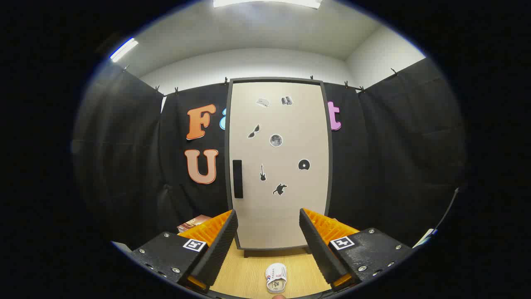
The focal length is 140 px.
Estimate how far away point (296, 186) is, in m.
0.433
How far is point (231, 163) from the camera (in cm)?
42.4
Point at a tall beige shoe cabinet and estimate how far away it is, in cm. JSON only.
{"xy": [277, 166], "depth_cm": 43.2}
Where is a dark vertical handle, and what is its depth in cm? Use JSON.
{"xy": [237, 179], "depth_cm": 41.6}
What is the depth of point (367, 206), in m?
0.857
